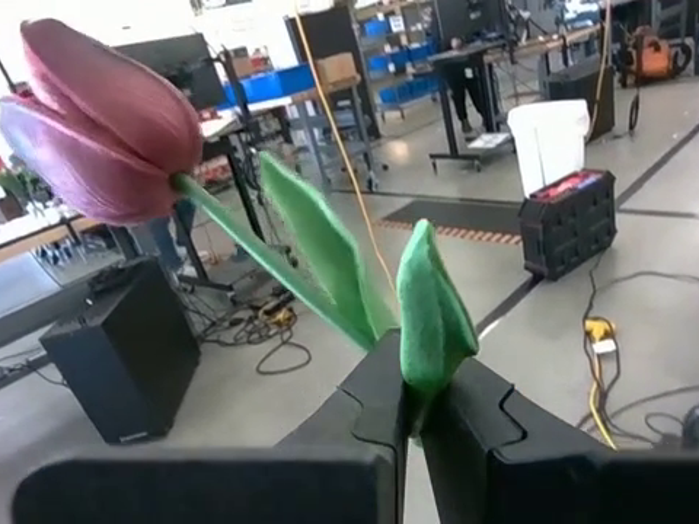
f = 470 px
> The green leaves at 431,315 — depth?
approximately 7.1 centimeters
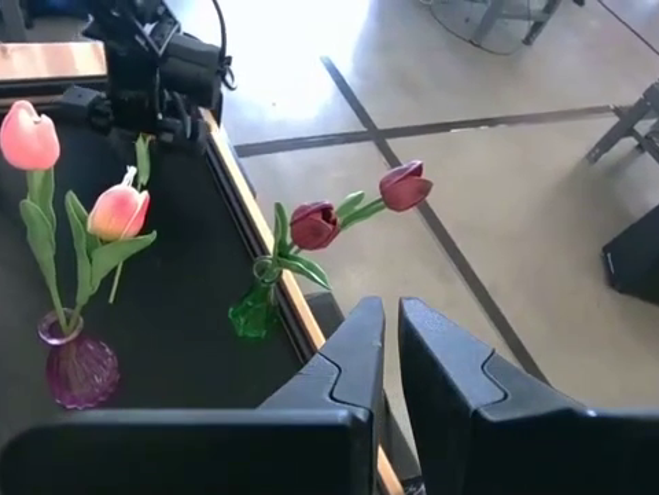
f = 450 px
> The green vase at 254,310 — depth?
approximately 57.8 centimeters
